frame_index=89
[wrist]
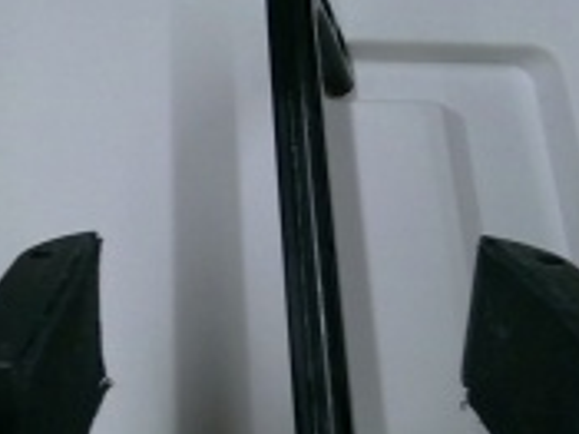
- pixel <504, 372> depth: 3.6in
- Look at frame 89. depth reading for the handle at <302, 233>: 4.8in
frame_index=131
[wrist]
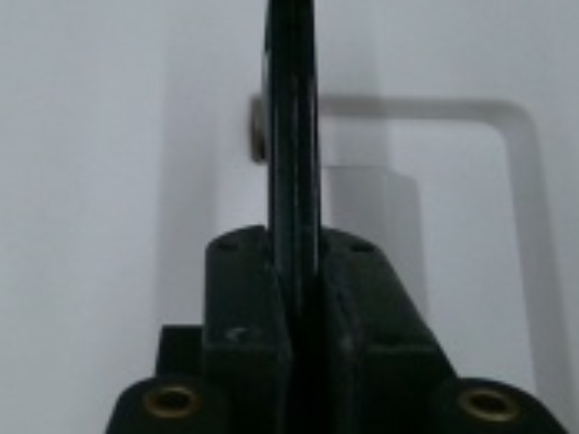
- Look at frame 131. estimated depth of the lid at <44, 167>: 5.6in
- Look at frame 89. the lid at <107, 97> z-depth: 6.3in
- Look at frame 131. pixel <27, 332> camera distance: 5.1in
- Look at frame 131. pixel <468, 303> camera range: 5.9in
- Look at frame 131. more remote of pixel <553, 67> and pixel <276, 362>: pixel <553, 67>
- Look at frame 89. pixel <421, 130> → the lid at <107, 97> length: 2.9in
